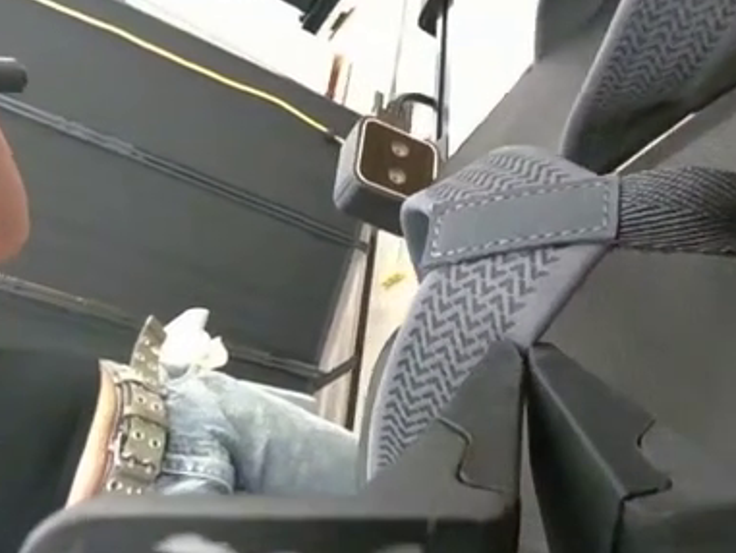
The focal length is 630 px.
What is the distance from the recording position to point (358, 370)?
211.0cm

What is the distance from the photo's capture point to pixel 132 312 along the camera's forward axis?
2.114 m

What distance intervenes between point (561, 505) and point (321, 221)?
2.348 meters

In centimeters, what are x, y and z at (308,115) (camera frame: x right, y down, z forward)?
(-22.5, -63.1, 248.1)

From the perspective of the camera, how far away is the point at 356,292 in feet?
7.641

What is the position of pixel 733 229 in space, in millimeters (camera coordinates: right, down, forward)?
(72, -9, 114)

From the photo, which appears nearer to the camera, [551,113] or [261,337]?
[551,113]

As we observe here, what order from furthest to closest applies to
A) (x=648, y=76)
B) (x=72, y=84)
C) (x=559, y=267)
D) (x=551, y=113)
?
1. (x=72, y=84)
2. (x=551, y=113)
3. (x=648, y=76)
4. (x=559, y=267)

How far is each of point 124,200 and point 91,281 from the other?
0.936 ft

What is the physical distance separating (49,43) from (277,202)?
2.881 ft

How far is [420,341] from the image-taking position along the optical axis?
12.7 centimetres

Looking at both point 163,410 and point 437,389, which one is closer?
point 437,389

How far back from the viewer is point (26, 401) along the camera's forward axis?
586mm

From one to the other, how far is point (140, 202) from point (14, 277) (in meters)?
0.421

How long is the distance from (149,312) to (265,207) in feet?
1.740

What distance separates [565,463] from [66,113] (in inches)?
92.99

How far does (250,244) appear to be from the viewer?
2.293 meters

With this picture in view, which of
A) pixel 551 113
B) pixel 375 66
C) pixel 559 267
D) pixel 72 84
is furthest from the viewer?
pixel 375 66

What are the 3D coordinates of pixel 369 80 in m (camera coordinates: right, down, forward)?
(0.017, -0.944, 3.006)

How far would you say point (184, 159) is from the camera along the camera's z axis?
2.268 metres

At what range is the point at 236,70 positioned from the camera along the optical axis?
240.5cm

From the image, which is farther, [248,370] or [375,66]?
[375,66]

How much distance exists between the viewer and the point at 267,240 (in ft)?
7.600
